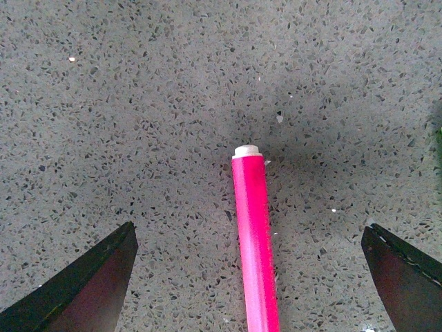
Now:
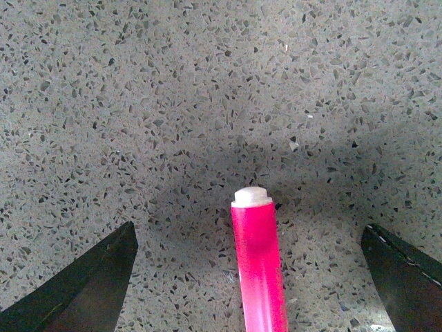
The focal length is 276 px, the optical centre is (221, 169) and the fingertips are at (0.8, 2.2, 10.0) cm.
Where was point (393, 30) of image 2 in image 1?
[353, 36]
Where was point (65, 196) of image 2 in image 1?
[106, 153]
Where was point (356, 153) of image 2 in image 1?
[325, 124]
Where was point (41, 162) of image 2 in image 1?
[88, 128]
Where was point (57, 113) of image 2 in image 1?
[102, 91]
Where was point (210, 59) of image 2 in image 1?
[219, 53]
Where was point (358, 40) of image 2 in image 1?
[328, 42]
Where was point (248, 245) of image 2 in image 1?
[244, 185]
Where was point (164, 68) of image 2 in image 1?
[185, 60]
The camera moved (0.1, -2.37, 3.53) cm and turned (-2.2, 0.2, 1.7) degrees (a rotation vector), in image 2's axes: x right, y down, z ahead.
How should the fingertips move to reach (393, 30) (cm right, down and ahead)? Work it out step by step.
Same point in image 1: (353, 36)
Lens distortion: small
Corrected for the turn = (353, 36) rotated by (2.2, -0.2, -1.7) degrees = (350, 19)
Shift in x = 350 - 393 = -43 px
Pixels from centre = 350 - 221 = 129 px
Depth = (focal length * move right - pixels from centre * move ahead) / shift = (276 * 0.1 - 129 * 3.53) / (-43) = (27.6 - 455.37) / (-43) = -427.77 / (-43) = 9.9 cm
Right of the camera = (x - centre x) * depth / focal length = (393 - 221) * 9.9 / 276 = 6.2 cm
Down from the camera = (y - centre y) * depth / focal length = (30 - 169) * 9.9 / 276 = -5.0 cm
Offset = (right, down, depth) - fingertips = (6.2, -5.0, 9.9) - (0.8, 2.2, 10.0) = (5.4, -7.2, -0.1) cm
Would the fingertips close on that exact spot? no
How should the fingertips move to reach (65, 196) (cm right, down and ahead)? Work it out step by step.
Same point in image 1: (106, 153)
Lens distortion: small
Corrected for the turn = (106, 153) rotated by (2.2, -0.2, -1.7) degrees = (104, 146)
Shift in y = 146 - 196 = -50 px
Pixels from centre = 146 - 169 = -23 px
Depth = (focal length * move down - pixels from centre * move ahead) / shift = (276 * (-2.37) - (-23) * 3.53) / (-50) = (-654.12 - (-81.19)) / (-50) = -572.93 / (-50) = 11.5 cm
Right of the camera = (x - centre x) * depth / focal length = (65 - 221) * 11.5 / 276 = -6.5 cm
Down from the camera = (y - centre y) * depth / focal length = (196 - 169) * 11.5 / 276 = 1.1 cm
Offset = (right, down, depth) - fingertips = (-6.5, 1.1, 11.5) - (0.8, 2.2, 10.0) = (-7.3, -1.1, 1.5) cm
Would the fingertips close on that exact spot? no
